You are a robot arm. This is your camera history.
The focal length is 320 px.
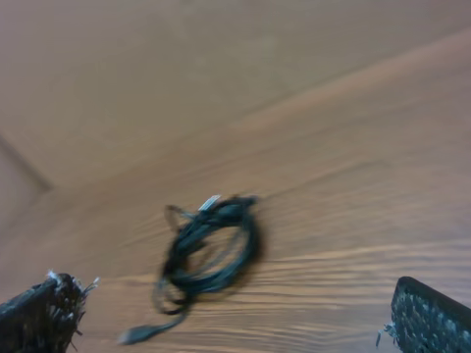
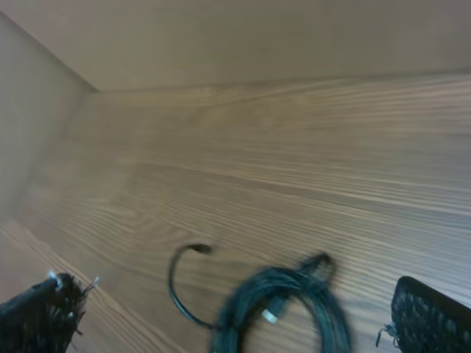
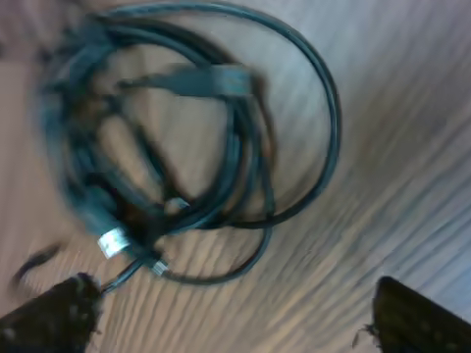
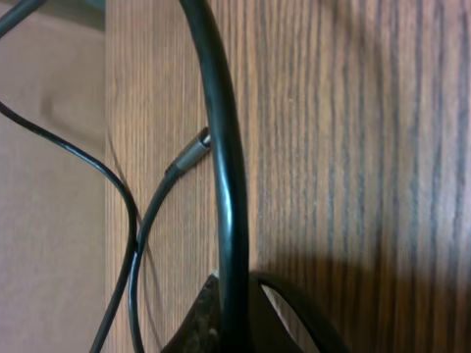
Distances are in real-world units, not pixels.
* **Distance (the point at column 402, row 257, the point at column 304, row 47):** 2.7 in.
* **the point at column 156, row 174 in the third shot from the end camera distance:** 21.0 in.
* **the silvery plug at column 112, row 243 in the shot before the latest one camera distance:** 7.7 in.
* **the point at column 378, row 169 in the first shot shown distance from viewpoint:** 13.4 in.
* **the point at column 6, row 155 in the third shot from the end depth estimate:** 30.6 in.
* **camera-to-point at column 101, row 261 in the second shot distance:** 19.7 in.
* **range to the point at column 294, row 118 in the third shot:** 6.1 in.
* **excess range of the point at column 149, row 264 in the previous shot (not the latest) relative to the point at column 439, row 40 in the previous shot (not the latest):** 3.1 in.
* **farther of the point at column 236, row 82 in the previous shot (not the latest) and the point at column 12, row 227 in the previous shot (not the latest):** The point at column 12, row 227 in the previous shot (not the latest).
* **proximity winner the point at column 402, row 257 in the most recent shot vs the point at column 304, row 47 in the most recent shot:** The point at column 402, row 257 in the most recent shot.
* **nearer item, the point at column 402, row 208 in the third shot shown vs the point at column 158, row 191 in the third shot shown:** The point at column 402, row 208 in the third shot shown.
